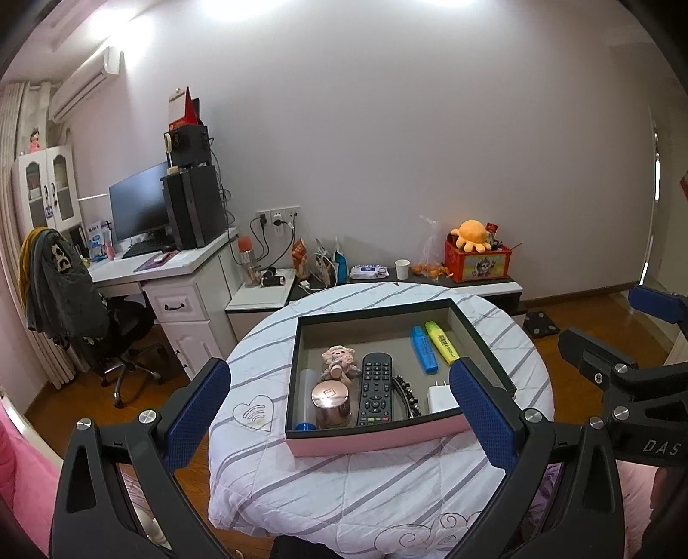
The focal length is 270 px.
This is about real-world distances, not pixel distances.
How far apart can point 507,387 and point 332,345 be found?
0.973 feet

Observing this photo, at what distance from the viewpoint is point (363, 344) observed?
45.5cm

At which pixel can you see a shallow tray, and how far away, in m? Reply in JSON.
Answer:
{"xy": [379, 439], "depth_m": 0.260}

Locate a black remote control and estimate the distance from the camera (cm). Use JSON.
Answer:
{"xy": [376, 389], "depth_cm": 33.8}

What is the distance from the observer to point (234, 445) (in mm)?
285

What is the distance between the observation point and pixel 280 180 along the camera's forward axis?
1272mm

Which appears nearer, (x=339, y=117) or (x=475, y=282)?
(x=339, y=117)

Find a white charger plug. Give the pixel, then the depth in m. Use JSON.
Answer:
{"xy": [441, 398], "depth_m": 0.301}

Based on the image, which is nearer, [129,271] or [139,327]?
[129,271]

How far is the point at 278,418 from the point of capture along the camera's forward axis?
12.88 inches

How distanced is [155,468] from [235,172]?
1450mm

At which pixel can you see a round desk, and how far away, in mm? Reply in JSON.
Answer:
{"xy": [379, 495], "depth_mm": 215}

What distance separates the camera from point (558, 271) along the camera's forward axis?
4.696 ft

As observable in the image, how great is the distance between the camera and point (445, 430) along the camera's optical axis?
265 mm

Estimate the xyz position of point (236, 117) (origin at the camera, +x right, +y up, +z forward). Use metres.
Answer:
(-0.525, 0.859, 1.114)

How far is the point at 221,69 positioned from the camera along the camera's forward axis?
3.206ft

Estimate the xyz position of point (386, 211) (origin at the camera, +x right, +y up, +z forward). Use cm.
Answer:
(25.1, 36.6, 132.3)

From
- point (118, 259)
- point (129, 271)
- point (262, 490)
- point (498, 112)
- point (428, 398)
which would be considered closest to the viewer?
point (262, 490)

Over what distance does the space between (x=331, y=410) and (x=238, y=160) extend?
132.9 cm

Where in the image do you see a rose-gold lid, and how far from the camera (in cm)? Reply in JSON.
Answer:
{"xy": [330, 398], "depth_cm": 29.5}

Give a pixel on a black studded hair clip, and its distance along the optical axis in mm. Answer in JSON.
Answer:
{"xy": [406, 396], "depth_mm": 325}

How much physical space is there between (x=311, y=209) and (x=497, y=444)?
136.1 cm

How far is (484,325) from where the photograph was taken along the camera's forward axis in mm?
452
